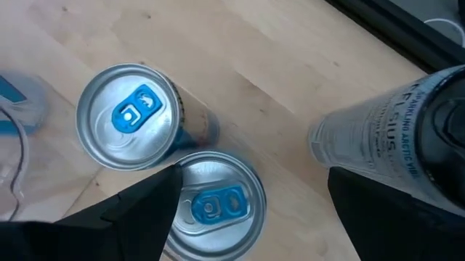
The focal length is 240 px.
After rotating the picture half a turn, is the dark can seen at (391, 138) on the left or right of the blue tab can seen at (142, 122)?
left
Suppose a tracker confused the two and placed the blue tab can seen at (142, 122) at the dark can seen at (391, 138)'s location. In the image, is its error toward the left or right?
right
